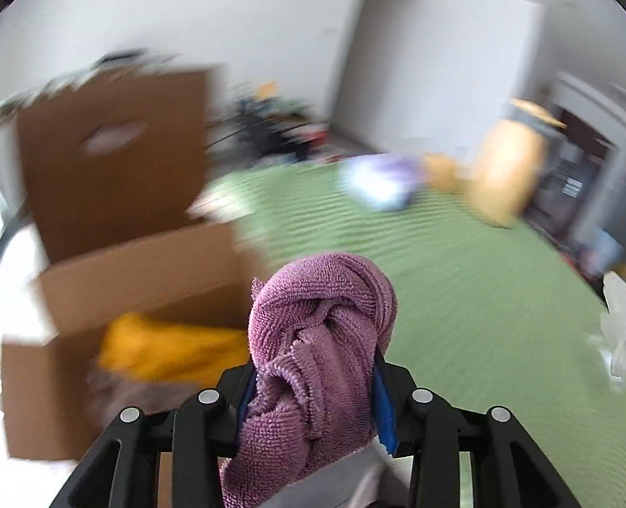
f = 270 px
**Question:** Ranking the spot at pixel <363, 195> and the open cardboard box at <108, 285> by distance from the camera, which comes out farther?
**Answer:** The spot at pixel <363, 195>.

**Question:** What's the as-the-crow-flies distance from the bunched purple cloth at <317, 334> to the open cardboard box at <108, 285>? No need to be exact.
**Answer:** 28 centimetres.

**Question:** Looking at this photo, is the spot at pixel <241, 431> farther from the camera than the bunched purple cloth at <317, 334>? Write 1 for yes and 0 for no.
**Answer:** 0

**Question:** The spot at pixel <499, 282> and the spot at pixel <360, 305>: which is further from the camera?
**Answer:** The spot at pixel <499, 282>.

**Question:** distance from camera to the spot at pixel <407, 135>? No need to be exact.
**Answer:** 299 centimetres.

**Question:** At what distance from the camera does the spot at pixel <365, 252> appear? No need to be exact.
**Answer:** 28 centimetres.

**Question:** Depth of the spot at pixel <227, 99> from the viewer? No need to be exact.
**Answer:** 194 centimetres.

